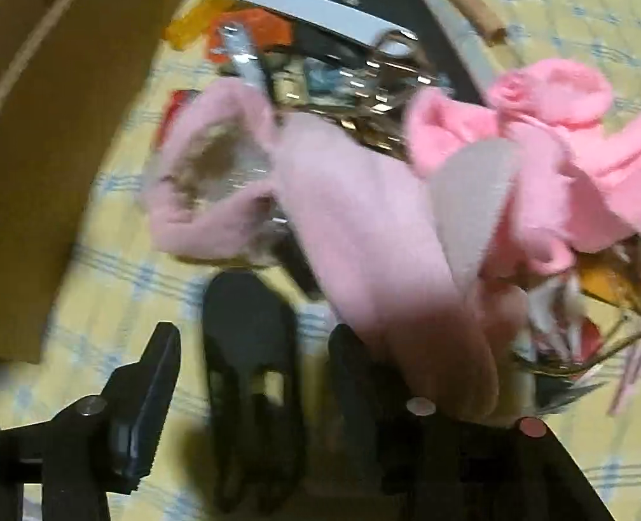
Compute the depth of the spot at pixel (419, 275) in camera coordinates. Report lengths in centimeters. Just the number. 10.4
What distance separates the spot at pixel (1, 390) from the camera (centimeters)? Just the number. 17.6
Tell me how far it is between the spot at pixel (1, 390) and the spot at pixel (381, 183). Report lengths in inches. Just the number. 9.7
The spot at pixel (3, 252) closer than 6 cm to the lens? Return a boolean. False
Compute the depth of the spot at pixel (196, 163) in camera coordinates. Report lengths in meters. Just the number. 0.169
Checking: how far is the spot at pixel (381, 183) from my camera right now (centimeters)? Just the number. 11.6
